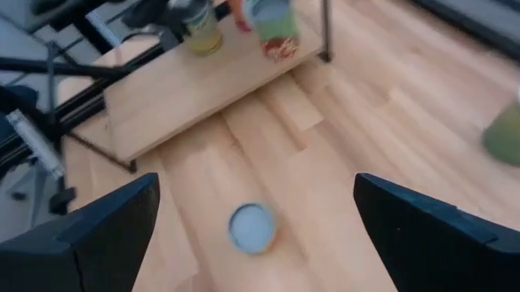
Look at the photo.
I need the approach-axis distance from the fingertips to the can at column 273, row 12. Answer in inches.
14.2

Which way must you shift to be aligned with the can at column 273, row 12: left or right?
right

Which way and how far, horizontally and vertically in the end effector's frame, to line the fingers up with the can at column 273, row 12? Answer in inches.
right 1.8, then up 3.0

